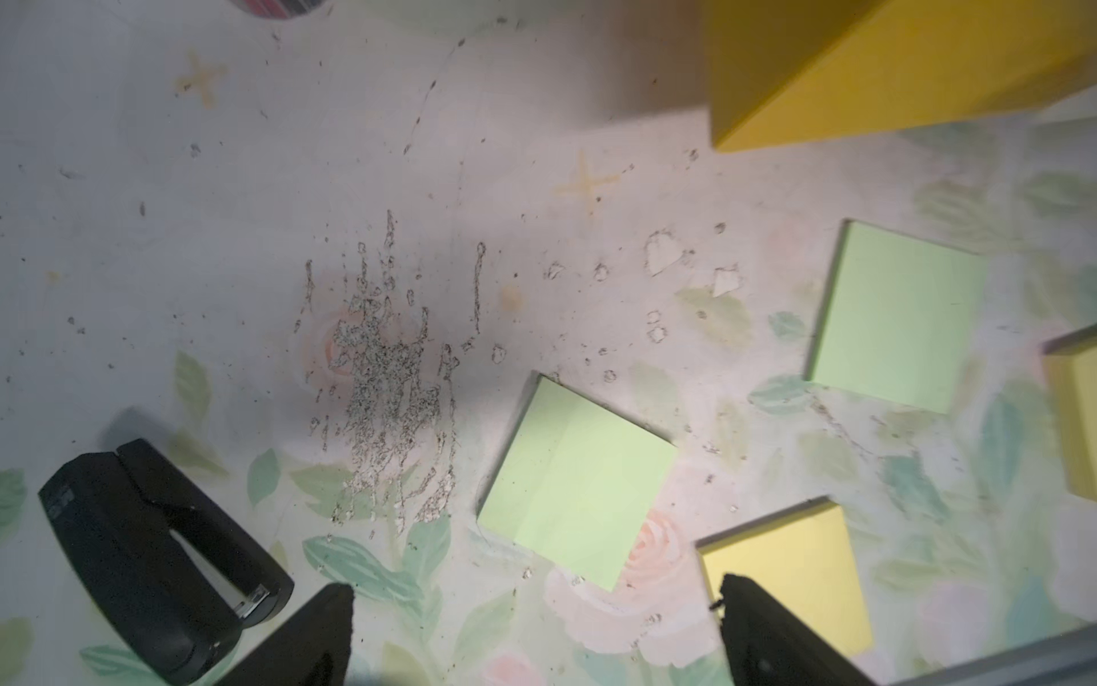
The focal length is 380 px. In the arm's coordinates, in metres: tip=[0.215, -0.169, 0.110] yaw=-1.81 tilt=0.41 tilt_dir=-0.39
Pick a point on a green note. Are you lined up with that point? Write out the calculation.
Green note: at (578, 481)
Going straight down, the gripper lands at: (524, 459)
Offset right in the picture ≈ 0.027 m
Offset up in the picture ≈ -0.010 m
Picture right, in the arm's axes = (cos(yaw), sin(yaw)) = (cos(-1.81), sin(-1.81)) = (-0.237, -0.972)
Picture up, in the arm's axes = (-sin(yaw), cos(yaw)) = (0.972, -0.237)
Move = offset right × picture right + offset up × picture up = 0.027 × (-0.237, -0.972) + (-0.010) × (0.972, -0.237) = (-0.016, -0.024) m
Target = tip + move = (0.215, -0.169) + (-0.016, -0.024) = (0.199, -0.193) m
Distance to move = √((-0.016)² + (-0.024)²) = 0.029 m
Lined up (within 0.02 m)? 0.029 ≥ 0.02, so no
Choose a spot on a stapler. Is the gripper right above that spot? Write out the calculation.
Stapler: at (160, 558)
Going straight down, the gripper lands at: (524, 459)
Offset right in the picture ≈ -0.159 m
Offset up in the picture ≈ -0.029 m
Picture right, in the arm's axes = (cos(yaw), sin(yaw)) = (cos(-1.81), sin(-1.81)) = (-0.237, -0.972)
Picture up, in the arm's axes = (-sin(yaw), cos(yaw)) = (0.972, -0.237)
Move = offset right × picture right + offset up × picture up = -0.159 × (-0.237, -0.972) + (-0.029) × (0.972, -0.237) = (0.009, 0.161) m
Target = tip + move = (0.215, -0.169) + (0.009, 0.161) = (0.224, -0.008) m
Distance to move = √(0.009² + 0.161²) = 0.161 m
Lined up (within 0.02 m)? 0.161 ≥ 0.02, so no
